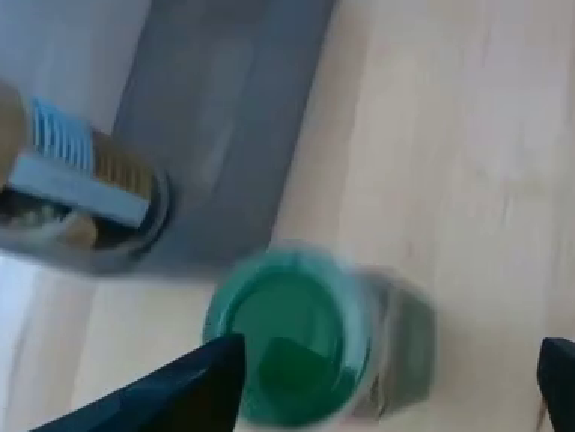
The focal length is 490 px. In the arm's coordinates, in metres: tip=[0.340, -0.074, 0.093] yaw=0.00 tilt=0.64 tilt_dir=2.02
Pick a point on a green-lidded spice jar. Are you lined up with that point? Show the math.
Green-lidded spice jar: pixel (300, 354)
Going straight down, the gripper lands at: (383, 361)
Offset right in the image ≈ -0.019 m
Offset up in the image ≈ 0.002 m
Image right, in the arm's axes = (cos(yaw), sin(yaw)) = (cos(0.00), sin(0.00)) = (1.000, 0.000)
Image up, in the arm's axes = (-sin(yaw), cos(yaw)) = (0.000, 1.000)
Move = offset right * image right + offset up * image up = -0.019 * (1.000, 0.000) + 0.002 * (0.000, 1.000) = (-0.019, 0.002) m
Goal = tip + move = (0.340, -0.074) + (-0.019, 0.002) = (0.321, -0.072) m
Length of the move = sqrt((-0.019)^2 + 0.002^2) = 0.019 m
Lined up (within 0.02 m)? 0.019 < 0.02, so yes
